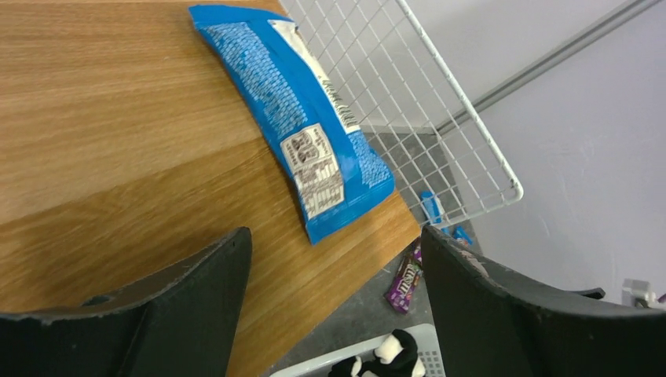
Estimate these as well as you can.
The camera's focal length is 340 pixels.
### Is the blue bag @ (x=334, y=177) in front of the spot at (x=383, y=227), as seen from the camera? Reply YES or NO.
YES

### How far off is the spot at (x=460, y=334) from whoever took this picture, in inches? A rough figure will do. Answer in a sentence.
The range from the camera to the spot at (x=460, y=334) is 4 inches.

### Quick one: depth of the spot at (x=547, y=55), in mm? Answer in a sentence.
The spot at (x=547, y=55) is at a depth of 776 millimetres.

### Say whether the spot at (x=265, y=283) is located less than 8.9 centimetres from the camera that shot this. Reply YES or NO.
NO

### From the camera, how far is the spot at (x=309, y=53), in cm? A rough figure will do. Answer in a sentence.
In camera coordinates, the spot at (x=309, y=53) has a depth of 19 centimetres.

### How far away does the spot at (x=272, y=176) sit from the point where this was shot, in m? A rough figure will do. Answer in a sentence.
The camera sees the spot at (x=272, y=176) at a depth of 0.17 metres.

